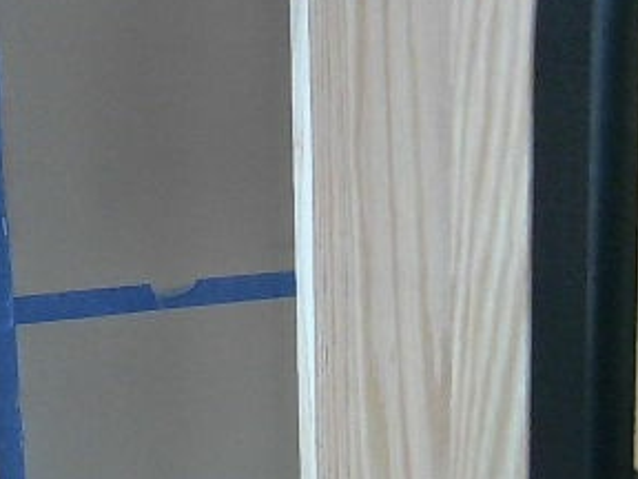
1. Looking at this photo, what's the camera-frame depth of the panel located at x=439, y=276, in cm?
About 28.9 centimeters from the camera.
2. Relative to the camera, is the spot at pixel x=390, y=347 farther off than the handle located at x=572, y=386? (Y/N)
Y
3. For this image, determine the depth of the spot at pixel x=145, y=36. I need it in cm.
It's roughly 35.6 centimeters from the lens.
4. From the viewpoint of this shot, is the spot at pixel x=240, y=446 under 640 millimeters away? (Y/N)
Y
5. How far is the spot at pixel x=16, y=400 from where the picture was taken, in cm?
35.3 centimeters.
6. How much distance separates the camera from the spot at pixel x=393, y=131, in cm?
Around 30.8 centimeters.
